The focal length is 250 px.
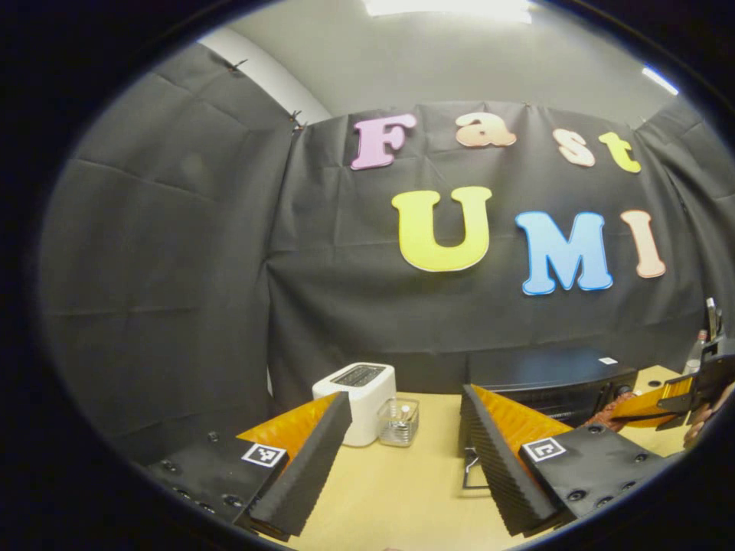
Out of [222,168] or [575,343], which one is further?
[222,168]

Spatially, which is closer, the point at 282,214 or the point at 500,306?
the point at 500,306

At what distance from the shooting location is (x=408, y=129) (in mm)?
991

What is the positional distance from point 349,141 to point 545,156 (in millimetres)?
935

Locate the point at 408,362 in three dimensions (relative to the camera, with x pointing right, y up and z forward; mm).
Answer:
(134, -338, 781)

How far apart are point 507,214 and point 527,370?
61.4 centimetres

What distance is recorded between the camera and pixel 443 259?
78.5cm

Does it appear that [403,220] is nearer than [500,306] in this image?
No

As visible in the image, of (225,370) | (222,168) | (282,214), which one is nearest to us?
(225,370)

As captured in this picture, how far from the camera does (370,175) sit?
0.969 metres

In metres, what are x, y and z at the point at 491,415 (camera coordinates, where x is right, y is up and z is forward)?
(0.059, -0.080, 0.091)

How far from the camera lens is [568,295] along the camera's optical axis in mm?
611

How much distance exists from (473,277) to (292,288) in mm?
656

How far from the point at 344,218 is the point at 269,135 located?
0.723 m

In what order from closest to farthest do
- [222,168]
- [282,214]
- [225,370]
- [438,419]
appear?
[438,419]
[225,370]
[222,168]
[282,214]

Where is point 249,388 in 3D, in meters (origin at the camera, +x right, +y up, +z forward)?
(-0.428, -0.439, 0.702)

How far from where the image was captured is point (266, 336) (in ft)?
2.720

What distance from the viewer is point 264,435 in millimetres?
84

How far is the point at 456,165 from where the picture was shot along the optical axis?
0.855 metres

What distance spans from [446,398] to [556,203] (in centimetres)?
90.2

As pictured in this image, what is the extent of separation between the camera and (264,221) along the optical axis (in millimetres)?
899

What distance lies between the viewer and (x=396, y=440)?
1.458 ft

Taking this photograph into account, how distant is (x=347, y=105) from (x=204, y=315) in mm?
2800
